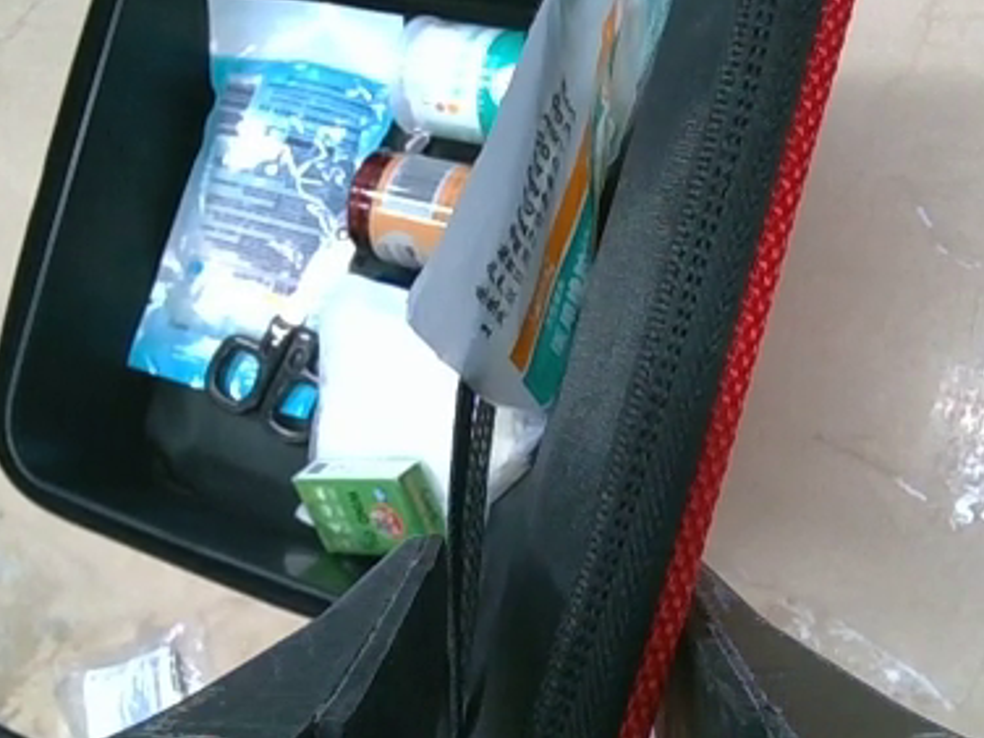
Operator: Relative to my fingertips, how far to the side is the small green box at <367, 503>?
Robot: Probably 6.6 centimetres to the left.
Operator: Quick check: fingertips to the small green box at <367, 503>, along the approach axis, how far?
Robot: The small green box at <367, 503> is 14.3 centimetres ahead.
